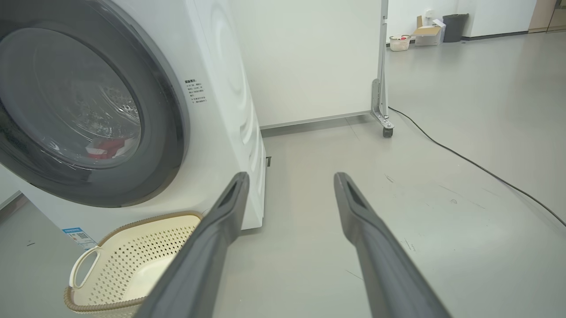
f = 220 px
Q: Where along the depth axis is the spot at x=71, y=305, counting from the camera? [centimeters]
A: 35.0 cm.
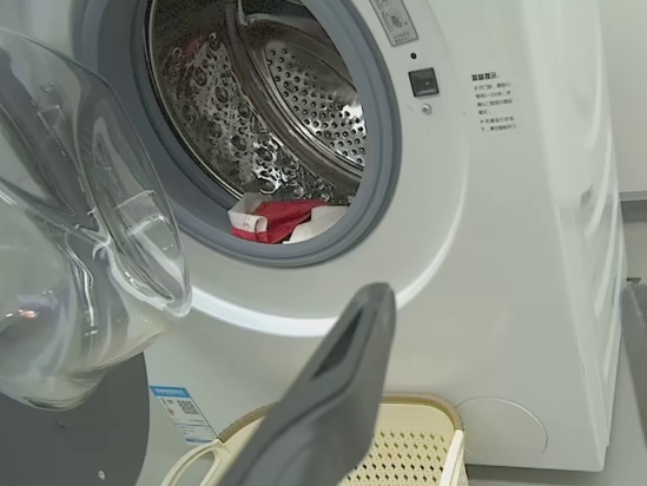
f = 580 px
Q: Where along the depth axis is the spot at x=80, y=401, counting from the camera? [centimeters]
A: 39.2 cm.
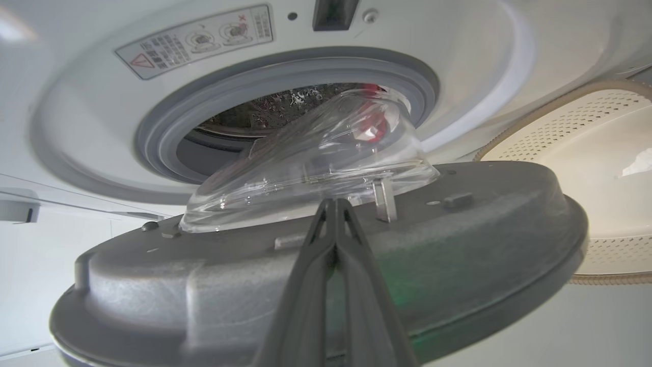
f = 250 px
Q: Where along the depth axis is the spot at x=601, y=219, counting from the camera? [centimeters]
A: 33.6 cm.
